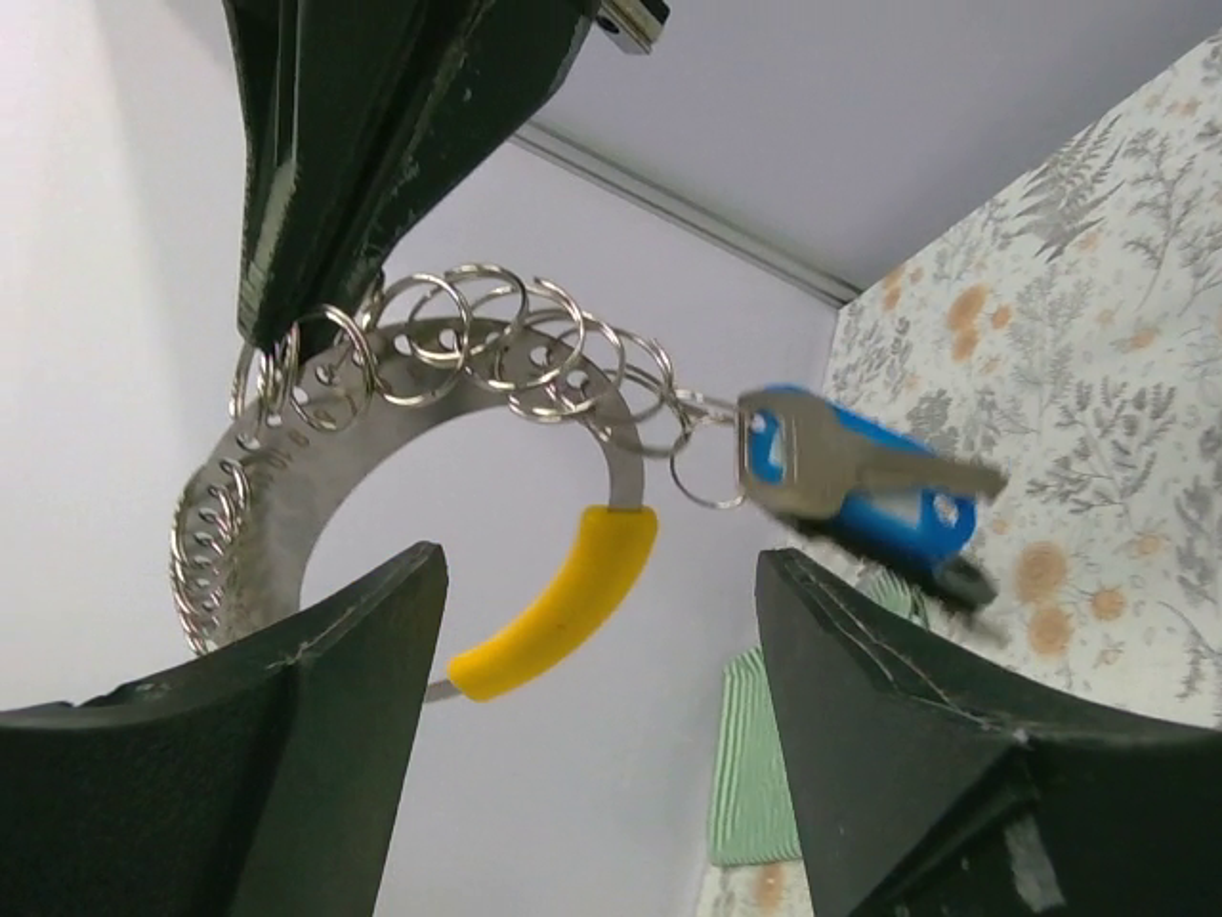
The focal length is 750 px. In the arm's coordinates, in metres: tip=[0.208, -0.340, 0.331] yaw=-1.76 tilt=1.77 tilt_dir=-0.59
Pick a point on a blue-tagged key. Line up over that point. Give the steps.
Blue-tagged key: at (850, 482)
Spot straight below the gripper: (597, 561)
Error right in the image ≈ 0.041 m
Error up in the image ≈ -0.012 m, ignoring height (the point only appears above the landing spot because of the viewpoint)
Image right, in the arm's axes = (cos(yaw), sin(yaw)) = (cos(-1.76), sin(-1.76)) = (-0.188, -0.982)
Image up, in the arm's axes = (-sin(yaw), cos(yaw)) = (0.982, -0.188)
Move = error right × image right + error up × image up = 0.041 × (-0.188, -0.982) + (-0.012) × (0.982, -0.188) = (-0.019, -0.038) m
New position = tip + move = (0.208, -0.340) + (-0.019, -0.038) = (0.189, -0.378) m
Distance to move = √((-0.019)² + (-0.038)²) = 0.042 m
Lined up before moving (within 0.02 m)? 0.042 ≥ 0.02, so no
